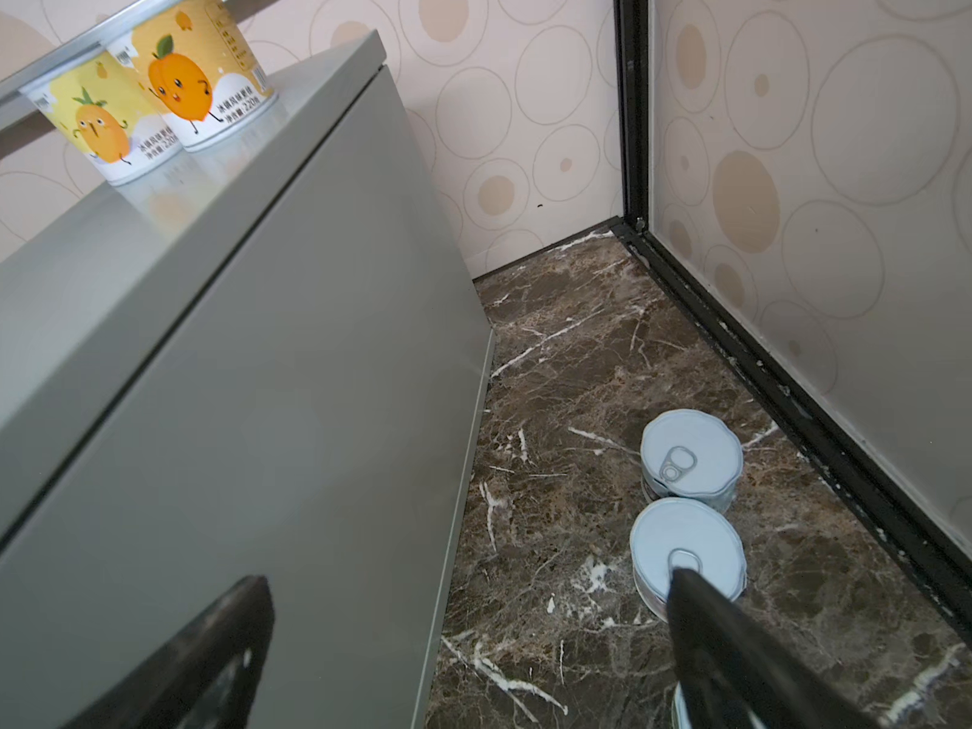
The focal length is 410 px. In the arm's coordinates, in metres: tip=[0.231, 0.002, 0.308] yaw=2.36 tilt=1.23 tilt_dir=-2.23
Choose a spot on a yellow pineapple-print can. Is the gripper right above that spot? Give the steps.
Yellow pineapple-print can: pixel (90, 99)
Going straight down, the gripper lands at: (604, 707)
Gap right in the picture ≈ -0.216 m
Gap up in the picture ≈ 0.265 m
Picture right, in the arm's axes = (cos(yaw), sin(yaw)) = (cos(2.36), sin(2.36)) = (-0.710, 0.704)
Picture up, in the arm's axes = (-sin(yaw), cos(yaw)) = (-0.704, -0.710)
Move = gap right · picture right + gap up · picture up = -0.216 · (-0.710, 0.704) + 0.265 · (-0.704, -0.710) = (-0.033, -0.340) m
Goal = tip + move = (0.231, 0.002) + (-0.033, -0.340) = (0.198, -0.338) m
Length of the move = √((-0.033)² + (-0.340)²) = 0.342 m
Lined up (within 0.02 m)? 0.342 ≥ 0.02, so no
